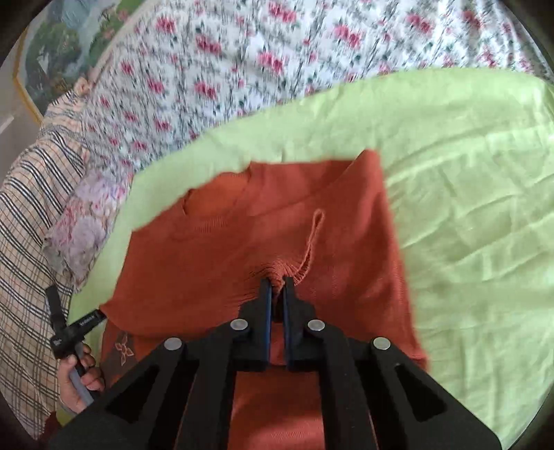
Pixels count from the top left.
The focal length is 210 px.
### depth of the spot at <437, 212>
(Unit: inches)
About 6.0 inches.

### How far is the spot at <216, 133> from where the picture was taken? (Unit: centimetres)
About 40.8 centimetres from the camera.

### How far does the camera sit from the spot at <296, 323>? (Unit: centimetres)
Its depth is about 7.5 centimetres.

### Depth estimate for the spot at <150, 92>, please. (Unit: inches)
It's roughly 13.4 inches from the lens.

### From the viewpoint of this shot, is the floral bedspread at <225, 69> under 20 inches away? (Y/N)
Y.

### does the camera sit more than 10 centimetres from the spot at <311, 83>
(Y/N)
Y.

